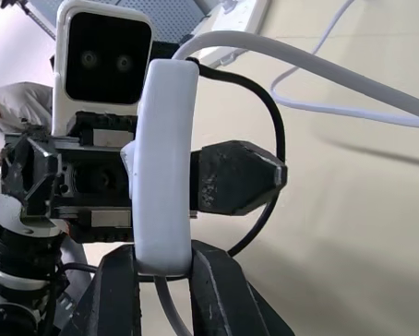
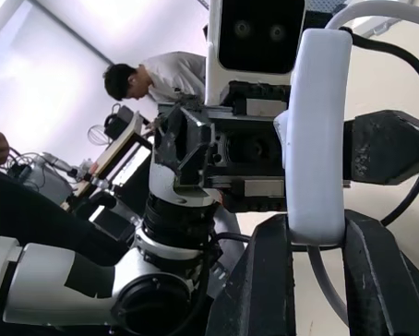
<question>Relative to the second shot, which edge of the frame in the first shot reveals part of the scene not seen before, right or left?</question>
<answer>Right</answer>
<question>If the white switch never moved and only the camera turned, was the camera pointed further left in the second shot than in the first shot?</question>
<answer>Yes</answer>
